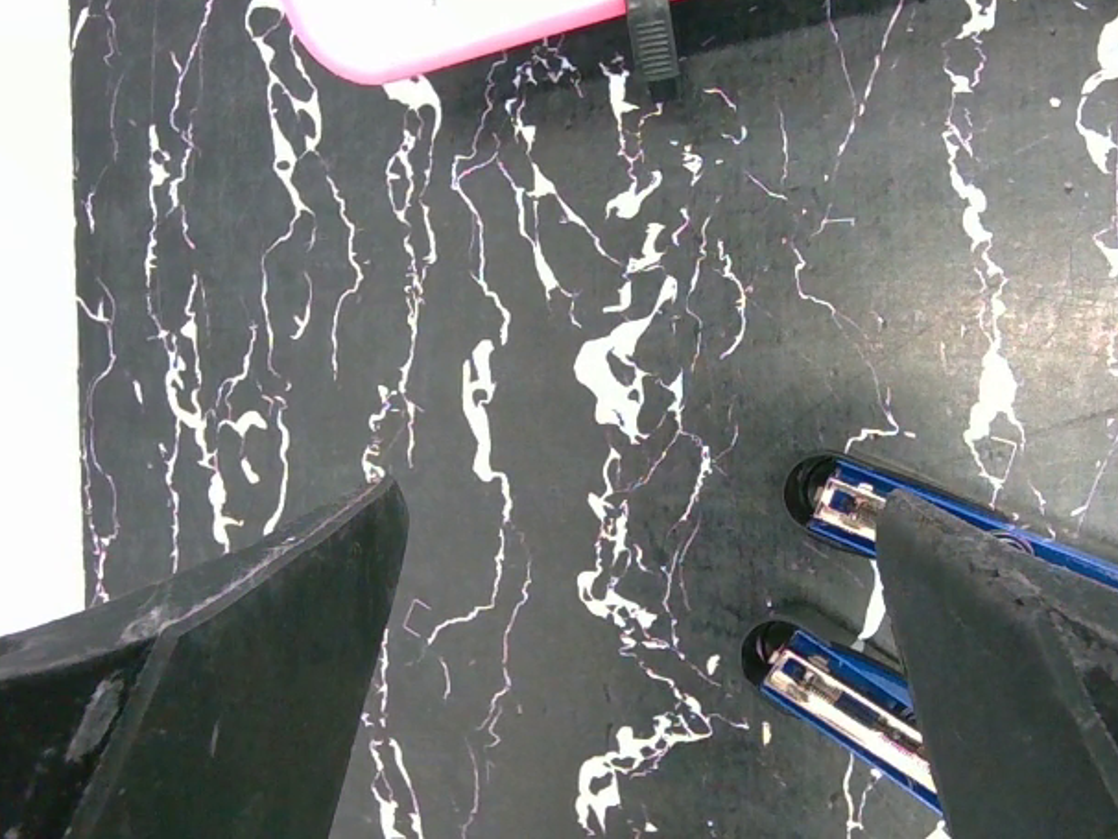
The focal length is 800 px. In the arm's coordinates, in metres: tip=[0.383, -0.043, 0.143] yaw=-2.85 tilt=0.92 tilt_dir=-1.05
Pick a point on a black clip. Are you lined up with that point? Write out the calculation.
Black clip: at (648, 13)
Where the gripper would land if lowered straight down: (746, 461)
Gap right in the image ≈ -0.020 m
Gap up in the image ≈ 0.131 m
Image right, in the arm's axes = (cos(yaw), sin(yaw)) = (cos(-2.85), sin(-2.85)) = (-0.958, -0.287)
Image up, in the arm's axes = (-sin(yaw), cos(yaw)) = (0.287, -0.958)
Move = gap right × image right + gap up × image up = -0.020 × (-0.958, -0.287) + 0.131 × (0.287, -0.958) = (0.057, -0.120) m
Goal = tip + move = (0.383, -0.043) + (0.057, -0.120) = (0.440, -0.163) m
Length of the move = √(0.057² + (-0.120)²) = 0.133 m
Lined up (within 0.02 m)? 0.133 ≥ 0.02, so no
